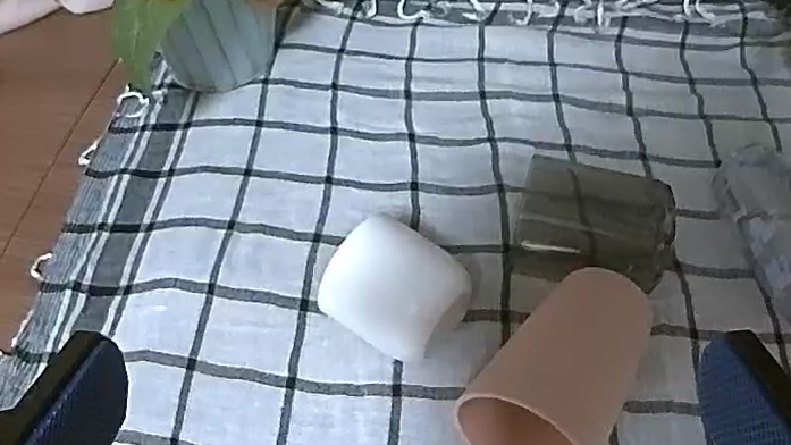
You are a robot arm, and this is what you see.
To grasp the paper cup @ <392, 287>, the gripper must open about seven centimetres.
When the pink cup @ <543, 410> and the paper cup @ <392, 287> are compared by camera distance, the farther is the paper cup.
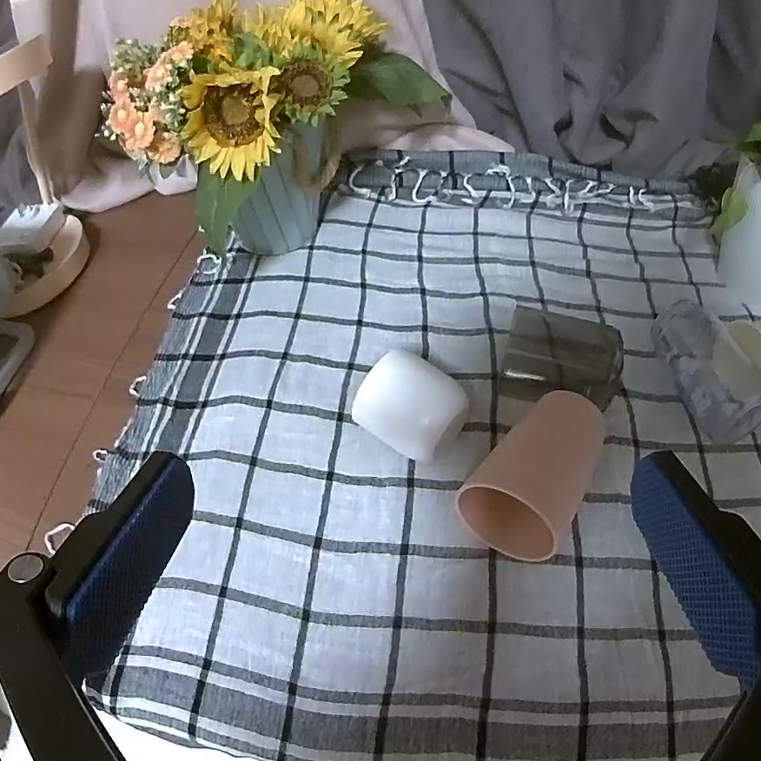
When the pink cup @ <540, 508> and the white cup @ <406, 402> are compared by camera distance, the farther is the white cup.
